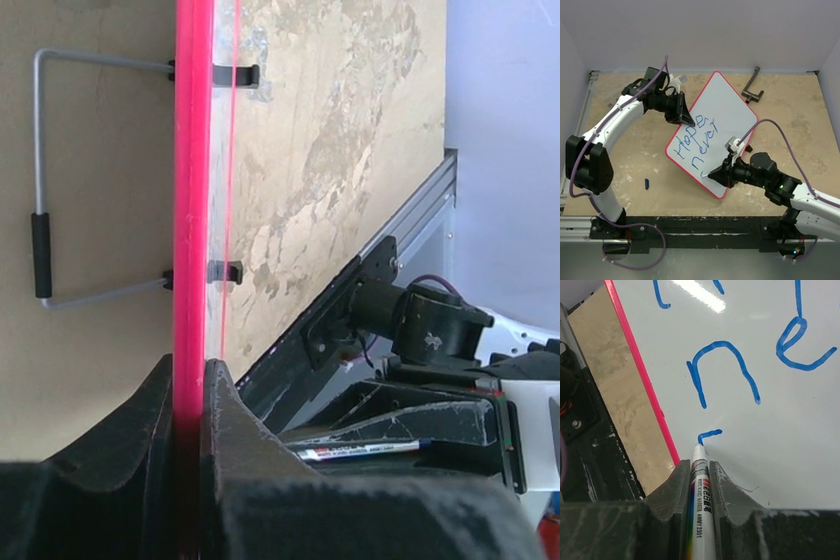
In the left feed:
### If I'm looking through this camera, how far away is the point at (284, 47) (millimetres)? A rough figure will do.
roughly 422 millimeters

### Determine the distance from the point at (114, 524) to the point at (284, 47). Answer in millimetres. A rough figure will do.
roughly 434 millimeters

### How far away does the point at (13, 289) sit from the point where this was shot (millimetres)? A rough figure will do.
roughly 285 millimeters

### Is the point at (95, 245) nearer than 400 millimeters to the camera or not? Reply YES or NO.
YES

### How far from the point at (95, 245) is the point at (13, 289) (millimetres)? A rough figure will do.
roughly 60 millimeters

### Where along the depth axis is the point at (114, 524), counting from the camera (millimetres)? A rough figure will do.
roughly 46 millimeters

